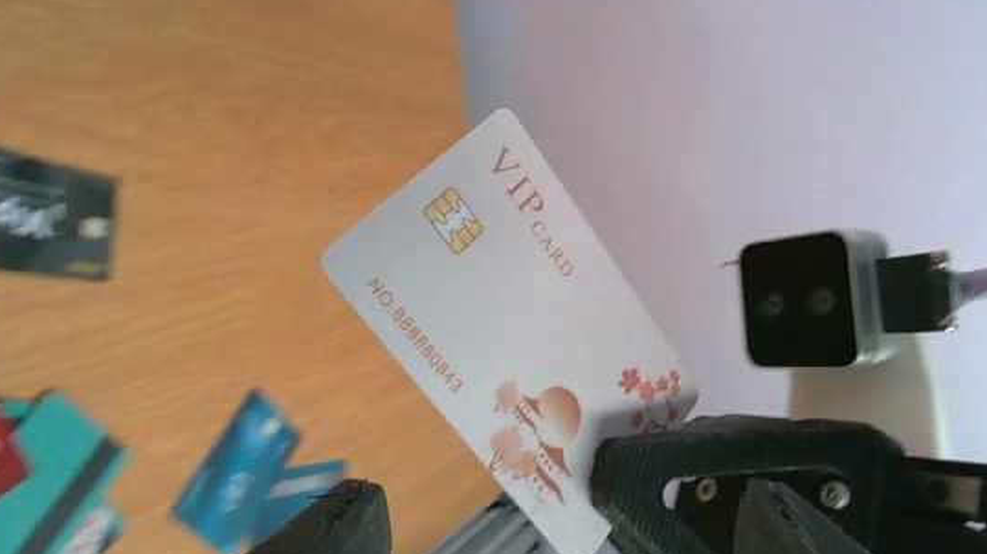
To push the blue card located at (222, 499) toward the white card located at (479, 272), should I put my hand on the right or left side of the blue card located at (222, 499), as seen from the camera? left
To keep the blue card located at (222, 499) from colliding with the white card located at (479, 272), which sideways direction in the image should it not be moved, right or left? right
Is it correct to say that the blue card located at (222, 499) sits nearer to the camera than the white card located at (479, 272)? no
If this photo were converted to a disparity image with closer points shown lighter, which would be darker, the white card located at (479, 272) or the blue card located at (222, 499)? the blue card
